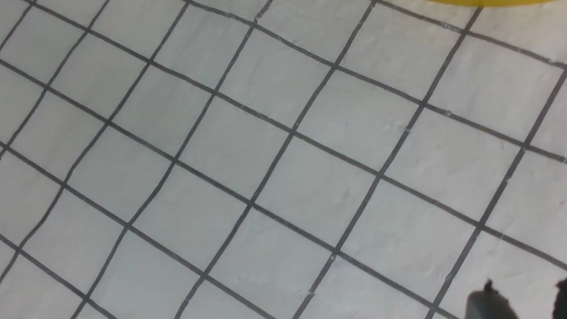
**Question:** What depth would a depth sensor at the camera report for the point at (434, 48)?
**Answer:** Approximately 296 millimeters

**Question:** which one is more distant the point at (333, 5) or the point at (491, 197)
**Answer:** The point at (333, 5)

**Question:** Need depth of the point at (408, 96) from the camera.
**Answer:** Approximately 290 millimeters

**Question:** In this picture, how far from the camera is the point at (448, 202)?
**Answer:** Approximately 266 millimeters

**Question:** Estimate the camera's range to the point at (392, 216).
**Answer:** Approximately 271 millimeters

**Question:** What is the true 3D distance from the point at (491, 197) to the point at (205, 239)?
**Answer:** Approximately 133 millimeters

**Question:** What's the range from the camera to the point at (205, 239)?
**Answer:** Approximately 292 millimeters

